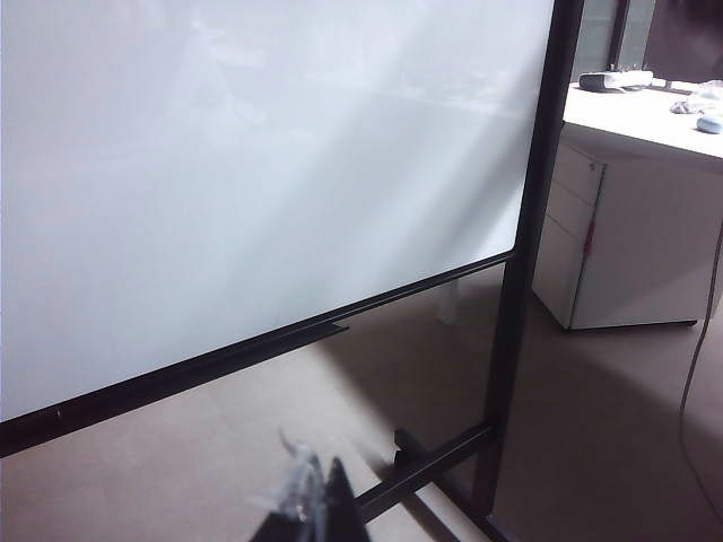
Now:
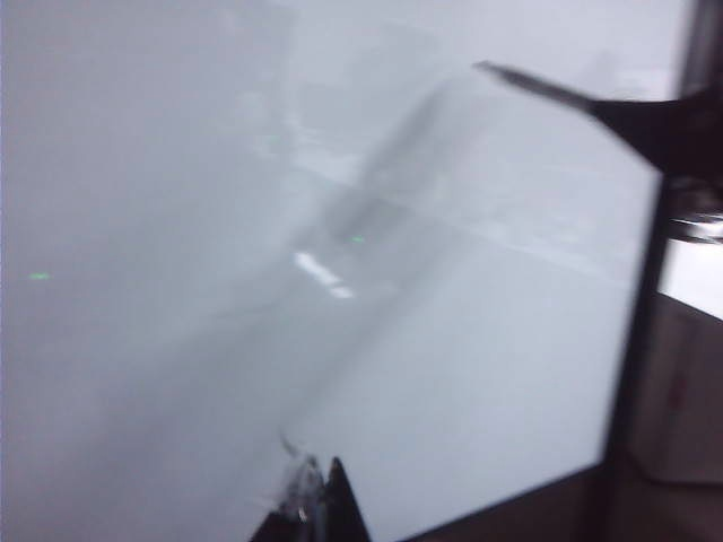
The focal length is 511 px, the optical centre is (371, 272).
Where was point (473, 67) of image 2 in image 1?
out of view
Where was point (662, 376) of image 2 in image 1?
[574, 227]
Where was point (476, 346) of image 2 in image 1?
[384, 81]
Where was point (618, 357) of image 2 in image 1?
[532, 126]
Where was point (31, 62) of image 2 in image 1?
out of view
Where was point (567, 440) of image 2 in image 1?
[484, 219]
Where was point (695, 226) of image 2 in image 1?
[603, 76]
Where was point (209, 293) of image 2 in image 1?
out of view
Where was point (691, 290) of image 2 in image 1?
[601, 120]
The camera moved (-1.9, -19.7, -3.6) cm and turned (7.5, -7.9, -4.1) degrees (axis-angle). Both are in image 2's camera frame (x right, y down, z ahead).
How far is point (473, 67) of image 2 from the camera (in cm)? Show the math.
Match in image 1: out of view, so can't triangulate
Depth: about 43.0 cm
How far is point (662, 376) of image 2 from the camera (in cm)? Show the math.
Match in image 1: (574, 227)
Lens distortion: small
Without the rotation = (574, 227) rotated by (-7.5, 7.9, 4.1) degrees = (661, 312)
Shift in y = 312 - 376 = -64 px
Pixels from centre = 312 - 272 = 40 px
Depth = (focal length * move down - pixels from centre * move ahead) / shift = (511 * (-19.7) - 40 * (-3.6)) / (-64) = (-10066.7 - (-144)) / (-64) = -9922.7 / (-64) = 155.0 cm
